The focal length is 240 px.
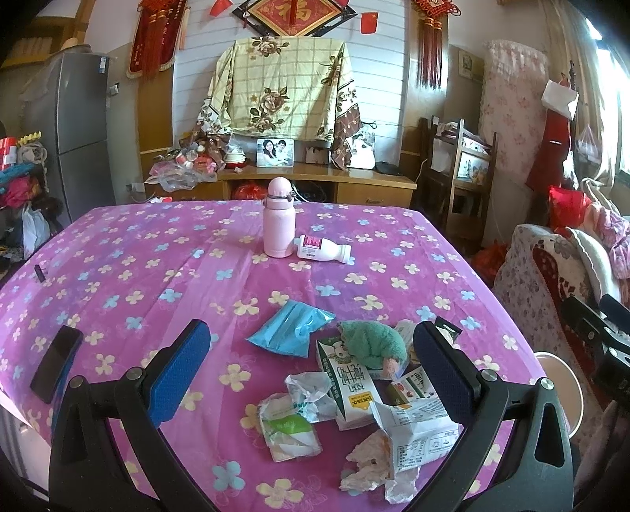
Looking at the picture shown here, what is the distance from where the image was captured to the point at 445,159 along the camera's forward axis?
1364 millimetres

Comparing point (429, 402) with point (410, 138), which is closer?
point (429, 402)

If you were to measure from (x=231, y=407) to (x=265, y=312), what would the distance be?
170 mm

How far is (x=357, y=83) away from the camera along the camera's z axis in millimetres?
1380

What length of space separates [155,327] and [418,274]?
0.527 meters

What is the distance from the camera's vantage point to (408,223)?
2.444 feet

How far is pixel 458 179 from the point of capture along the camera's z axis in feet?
4.259

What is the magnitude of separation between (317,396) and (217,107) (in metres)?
1.628

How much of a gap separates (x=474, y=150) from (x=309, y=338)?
5.193 ft

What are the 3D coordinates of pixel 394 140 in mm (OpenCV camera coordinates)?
(628, -886, 1619)

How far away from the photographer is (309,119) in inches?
56.28

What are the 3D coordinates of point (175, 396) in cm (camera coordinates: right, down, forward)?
(-5.1, 5.3, 7.0)

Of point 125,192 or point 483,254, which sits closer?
point 483,254

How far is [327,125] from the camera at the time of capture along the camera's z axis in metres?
1.338

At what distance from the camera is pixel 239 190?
4.878 feet

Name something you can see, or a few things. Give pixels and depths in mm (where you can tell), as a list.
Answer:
- round white bin (561, 387)
- black phone (56, 368)
- white bottle (323, 252): 497 mm
- blue packet (289, 333): 314 mm
- purple flowered table (117, 268): 441 mm
- pink flask (278, 224): 484 mm

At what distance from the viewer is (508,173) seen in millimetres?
1240

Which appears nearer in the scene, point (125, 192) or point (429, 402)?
point (429, 402)
